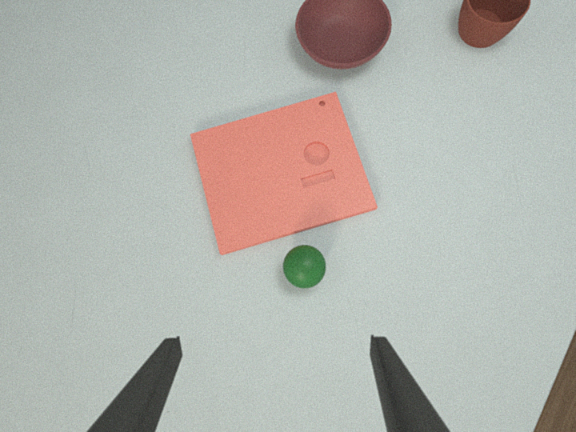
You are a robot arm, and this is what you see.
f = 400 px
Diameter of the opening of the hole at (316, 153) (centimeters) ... 2.6
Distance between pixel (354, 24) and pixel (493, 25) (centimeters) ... 14.0
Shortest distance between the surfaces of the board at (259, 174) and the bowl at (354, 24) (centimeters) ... 2.2
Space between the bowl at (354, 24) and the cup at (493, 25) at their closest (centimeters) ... 7.2
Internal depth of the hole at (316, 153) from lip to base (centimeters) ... 0.5
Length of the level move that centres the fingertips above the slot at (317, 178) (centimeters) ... 14.4
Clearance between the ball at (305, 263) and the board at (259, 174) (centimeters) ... 1.8
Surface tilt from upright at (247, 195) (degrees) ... 90
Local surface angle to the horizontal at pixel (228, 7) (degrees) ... 0
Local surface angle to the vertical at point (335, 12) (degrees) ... 49
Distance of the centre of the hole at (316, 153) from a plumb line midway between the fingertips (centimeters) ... 17.0
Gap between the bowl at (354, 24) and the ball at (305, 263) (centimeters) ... 18.3
